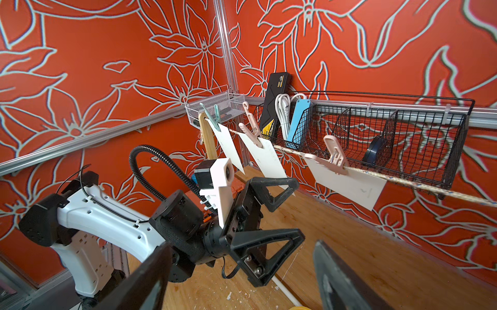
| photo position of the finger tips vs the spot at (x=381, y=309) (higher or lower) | higher |
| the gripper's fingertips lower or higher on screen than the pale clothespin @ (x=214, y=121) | lower |
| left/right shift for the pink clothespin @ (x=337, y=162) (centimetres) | 10.5 right |
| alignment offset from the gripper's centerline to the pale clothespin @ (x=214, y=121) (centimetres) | 6.9 left, then 3.4 down |
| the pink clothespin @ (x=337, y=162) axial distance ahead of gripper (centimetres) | 10.9 |
